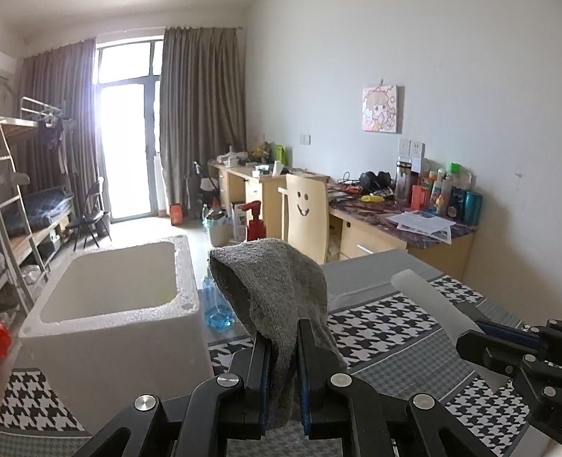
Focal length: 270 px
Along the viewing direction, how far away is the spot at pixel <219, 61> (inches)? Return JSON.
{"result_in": 127.0}
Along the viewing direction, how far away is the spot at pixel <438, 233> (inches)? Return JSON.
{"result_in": 33.8}
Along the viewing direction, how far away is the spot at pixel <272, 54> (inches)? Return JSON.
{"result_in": 103.2}
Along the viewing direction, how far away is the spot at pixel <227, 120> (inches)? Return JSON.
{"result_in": 139.9}
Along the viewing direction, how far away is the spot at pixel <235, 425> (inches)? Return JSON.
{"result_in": 2.4}
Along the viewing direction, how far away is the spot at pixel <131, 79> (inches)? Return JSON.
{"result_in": 115.0}
